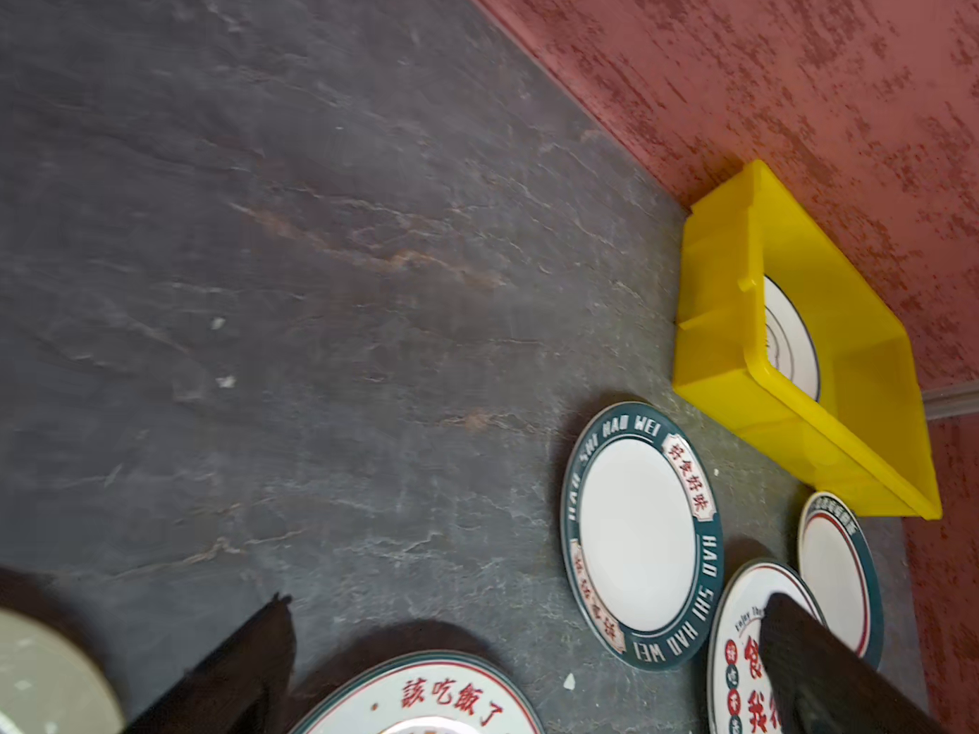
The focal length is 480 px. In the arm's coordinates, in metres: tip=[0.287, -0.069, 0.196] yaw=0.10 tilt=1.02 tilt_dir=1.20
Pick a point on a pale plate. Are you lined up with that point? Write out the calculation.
Pale plate: pixel (431, 714)
Spot straight below the gripper: (298, 586)
Gap right in the picture ≈ 0.074 m
Gap up in the picture ≈ -0.059 m
Picture right, in the arm's axes = (cos(yaw), sin(yaw)) = (cos(0.10), sin(0.10)) = (0.995, 0.100)
Picture up, in the arm's axes = (-sin(yaw), cos(yaw)) = (-0.100, 0.995)
Move = gap right × picture right + gap up × picture up = 0.074 × (0.995, 0.100) + (-0.059) × (-0.100, 0.995) = (0.080, -0.051) m
Target = tip + move = (0.287, -0.069) + (0.080, -0.051) = (0.367, -0.120) m
Length of the move = √(0.080² + (-0.051)²) = 0.095 m
Lined up (within 0.02 m)? 0.095 ≥ 0.02, so no
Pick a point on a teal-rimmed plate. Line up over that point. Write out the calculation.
Teal-rimmed plate: pixel (643, 553)
Spot straight below the gripper: (298, 586)
Gap right in the picture ≈ 0.246 m
Gap up in the picture ≈ 0.017 m
Picture right, in the arm's axes = (cos(yaw), sin(yaw)) = (cos(0.10), sin(0.10)) = (0.995, 0.100)
Picture up, in the arm's axes = (-sin(yaw), cos(yaw)) = (-0.100, 0.995)
Move = gap right × picture right + gap up × picture up = 0.246 × (0.995, 0.100) + 0.017 × (-0.100, 0.995) = (0.243, 0.042) m
Target = tip + move = (0.287, -0.069) + (0.243, 0.042) = (0.530, -0.027) m
Length of the move = √(0.243² + 0.042²) = 0.247 m
Lined up to begin with (within 0.02 m)? 0.247 ≥ 0.02, so no
